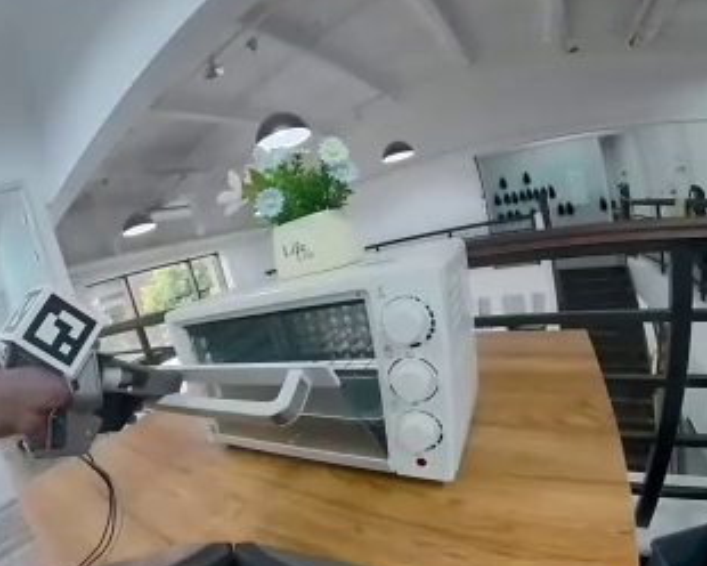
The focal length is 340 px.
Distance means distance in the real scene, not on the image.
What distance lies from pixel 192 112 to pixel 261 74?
1.001 metres

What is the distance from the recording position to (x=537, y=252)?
87.0cm

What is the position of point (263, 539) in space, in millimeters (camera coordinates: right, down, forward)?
(-91, 303, 327)

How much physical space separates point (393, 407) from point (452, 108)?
5934mm

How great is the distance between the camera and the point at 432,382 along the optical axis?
0.362m

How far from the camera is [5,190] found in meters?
1.923

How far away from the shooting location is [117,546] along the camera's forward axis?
30.2 cm

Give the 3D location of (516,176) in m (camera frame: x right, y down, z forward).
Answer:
(2.692, -1.775, 5.887)

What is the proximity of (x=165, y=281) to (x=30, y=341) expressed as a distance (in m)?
5.434

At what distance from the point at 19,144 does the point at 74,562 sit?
3292 mm

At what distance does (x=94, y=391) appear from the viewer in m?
0.241

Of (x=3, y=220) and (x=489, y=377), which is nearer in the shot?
(x=489, y=377)

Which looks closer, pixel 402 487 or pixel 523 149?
pixel 402 487

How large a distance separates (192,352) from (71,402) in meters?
0.295

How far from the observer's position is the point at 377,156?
596.9cm

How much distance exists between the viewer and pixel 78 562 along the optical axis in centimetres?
26.4

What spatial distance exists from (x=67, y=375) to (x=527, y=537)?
48.6cm

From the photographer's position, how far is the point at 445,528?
32.9 centimetres

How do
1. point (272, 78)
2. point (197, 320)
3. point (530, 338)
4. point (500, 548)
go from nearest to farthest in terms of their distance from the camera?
1. point (500, 548)
2. point (197, 320)
3. point (530, 338)
4. point (272, 78)

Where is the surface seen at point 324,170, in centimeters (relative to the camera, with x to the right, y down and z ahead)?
(-3.3, -14.8, 46.4)

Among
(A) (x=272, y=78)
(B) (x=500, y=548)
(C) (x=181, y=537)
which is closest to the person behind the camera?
(B) (x=500, y=548)

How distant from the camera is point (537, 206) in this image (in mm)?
5861

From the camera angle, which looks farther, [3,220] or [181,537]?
[3,220]
